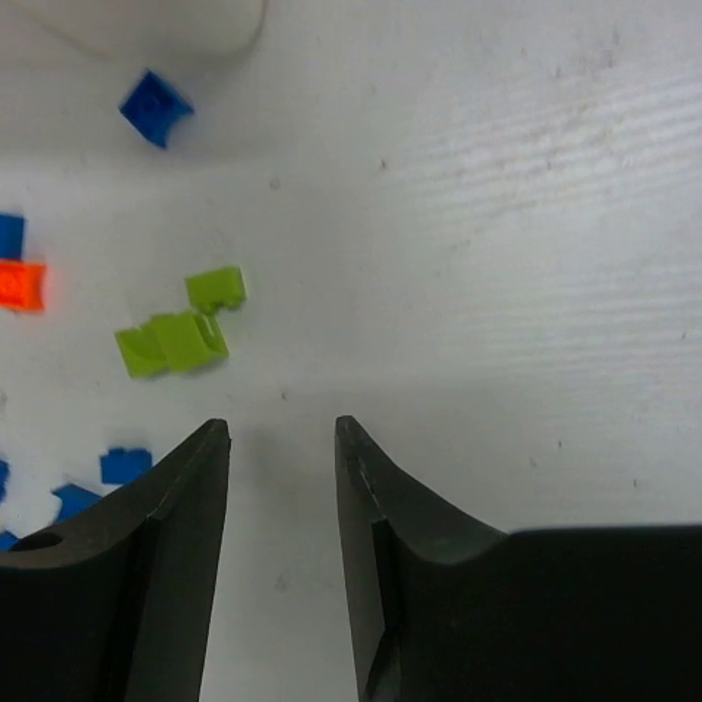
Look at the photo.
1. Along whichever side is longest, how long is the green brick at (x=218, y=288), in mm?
It's about 18 mm long.
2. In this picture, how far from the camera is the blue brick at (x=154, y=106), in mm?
I'd say 174 mm.
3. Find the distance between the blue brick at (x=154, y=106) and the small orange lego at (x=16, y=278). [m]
Around 0.074 m, point to point.
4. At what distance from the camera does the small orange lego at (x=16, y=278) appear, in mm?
Estimated at 194 mm.
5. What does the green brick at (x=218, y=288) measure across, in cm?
Close to 1.1 cm.
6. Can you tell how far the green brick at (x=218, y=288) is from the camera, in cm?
Roughly 17.4 cm.
